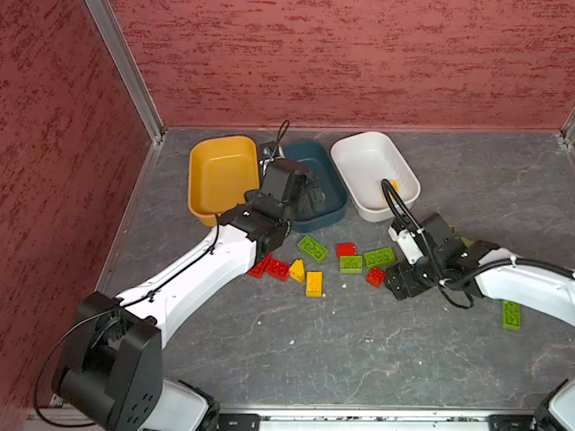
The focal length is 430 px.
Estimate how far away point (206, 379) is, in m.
0.82
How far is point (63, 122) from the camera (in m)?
0.86
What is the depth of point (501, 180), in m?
1.13
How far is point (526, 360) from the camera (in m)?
0.84
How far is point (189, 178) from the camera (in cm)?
104.4
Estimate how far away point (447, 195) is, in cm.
109.8
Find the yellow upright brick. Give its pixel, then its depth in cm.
(314, 280), 94.2 cm
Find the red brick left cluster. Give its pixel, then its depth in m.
(278, 271), 0.946 m
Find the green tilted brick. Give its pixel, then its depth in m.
(307, 244), 0.985 m
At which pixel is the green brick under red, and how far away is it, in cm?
(346, 263), 95.9 cm
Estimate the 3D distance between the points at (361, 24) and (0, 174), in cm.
75.5
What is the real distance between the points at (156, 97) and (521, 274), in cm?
103.3
